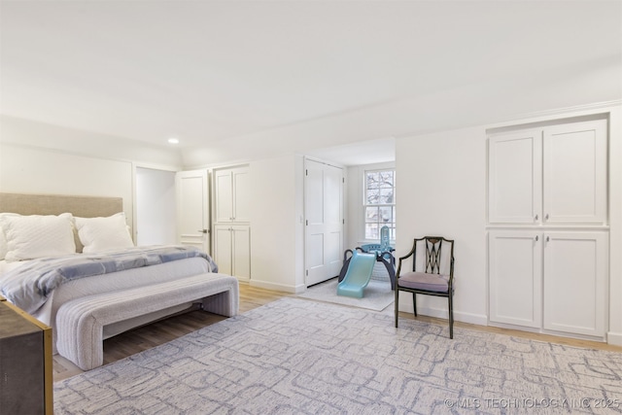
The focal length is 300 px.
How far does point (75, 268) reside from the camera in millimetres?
2473

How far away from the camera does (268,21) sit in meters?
1.84

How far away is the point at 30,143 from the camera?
3715 millimetres

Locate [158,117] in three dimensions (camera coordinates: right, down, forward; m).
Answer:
(-1.85, -1.10, 3.64)

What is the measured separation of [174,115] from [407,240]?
310 centimetres

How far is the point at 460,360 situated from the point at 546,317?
1117 millimetres

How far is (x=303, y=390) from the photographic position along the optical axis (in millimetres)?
1908

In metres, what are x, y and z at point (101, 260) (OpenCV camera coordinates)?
(-1.87, 0.48, 2.68)

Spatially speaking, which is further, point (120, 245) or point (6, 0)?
point (120, 245)

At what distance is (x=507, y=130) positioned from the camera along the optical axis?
288 cm

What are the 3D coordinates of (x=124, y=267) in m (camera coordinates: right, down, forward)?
(-1.73, 0.56, 2.79)

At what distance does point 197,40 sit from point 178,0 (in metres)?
0.39

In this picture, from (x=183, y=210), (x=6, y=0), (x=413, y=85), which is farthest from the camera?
(x=183, y=210)

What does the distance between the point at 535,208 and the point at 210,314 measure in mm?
3477

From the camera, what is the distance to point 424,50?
218 centimetres

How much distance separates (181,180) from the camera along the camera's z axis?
530 cm

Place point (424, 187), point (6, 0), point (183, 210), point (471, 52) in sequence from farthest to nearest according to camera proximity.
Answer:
point (183, 210)
point (424, 187)
point (471, 52)
point (6, 0)

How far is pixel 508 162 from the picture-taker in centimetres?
287

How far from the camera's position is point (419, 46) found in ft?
6.97

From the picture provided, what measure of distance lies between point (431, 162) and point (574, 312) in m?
1.83

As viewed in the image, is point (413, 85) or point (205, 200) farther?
point (205, 200)

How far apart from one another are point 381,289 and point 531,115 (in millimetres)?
2802

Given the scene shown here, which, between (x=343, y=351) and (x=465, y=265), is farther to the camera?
(x=465, y=265)
